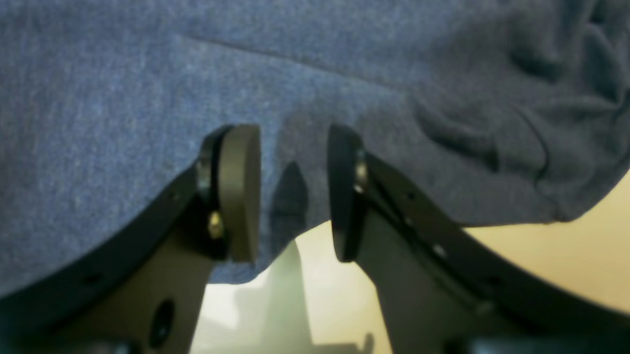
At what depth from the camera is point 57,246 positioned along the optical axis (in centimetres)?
14.2

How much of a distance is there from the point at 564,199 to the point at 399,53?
0.453 feet

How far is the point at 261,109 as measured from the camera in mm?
149

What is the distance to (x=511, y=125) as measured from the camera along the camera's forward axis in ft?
0.585

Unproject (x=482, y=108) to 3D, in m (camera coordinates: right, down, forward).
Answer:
(0.093, -0.038, 0.180)

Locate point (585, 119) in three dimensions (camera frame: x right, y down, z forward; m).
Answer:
(0.173, -0.037, 0.208)

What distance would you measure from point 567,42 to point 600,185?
0.308 feet

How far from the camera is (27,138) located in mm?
140

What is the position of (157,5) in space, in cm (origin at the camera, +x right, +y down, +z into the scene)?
(-7.3, -8.0, 14.7)

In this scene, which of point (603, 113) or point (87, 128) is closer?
point (87, 128)

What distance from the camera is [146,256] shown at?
0.201 ft

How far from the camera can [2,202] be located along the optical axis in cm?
13.7

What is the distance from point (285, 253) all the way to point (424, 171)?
82 millimetres

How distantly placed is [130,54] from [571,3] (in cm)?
25.8

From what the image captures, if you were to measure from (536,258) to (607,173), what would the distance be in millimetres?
79

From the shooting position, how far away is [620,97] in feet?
0.688

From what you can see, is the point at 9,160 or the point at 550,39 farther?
the point at 550,39

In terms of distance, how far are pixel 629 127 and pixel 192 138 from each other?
0.897 feet

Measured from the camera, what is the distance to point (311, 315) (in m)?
0.161

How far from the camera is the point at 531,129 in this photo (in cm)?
18.3
